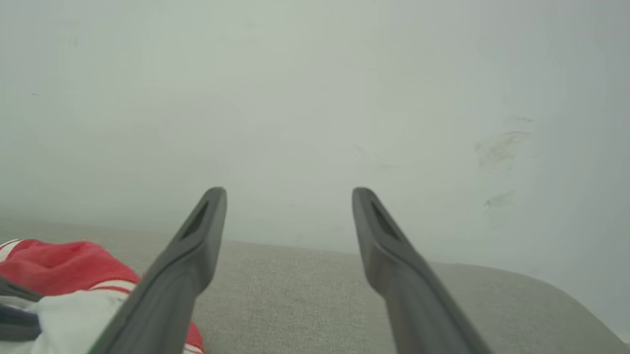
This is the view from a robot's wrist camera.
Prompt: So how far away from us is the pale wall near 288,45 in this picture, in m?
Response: Depth: 0.506 m.

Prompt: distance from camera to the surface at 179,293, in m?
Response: It's about 0.072 m away.

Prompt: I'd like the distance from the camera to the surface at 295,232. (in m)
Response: About 0.612 m.

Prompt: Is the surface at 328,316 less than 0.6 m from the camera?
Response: yes

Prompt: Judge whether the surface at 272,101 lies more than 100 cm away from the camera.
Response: no

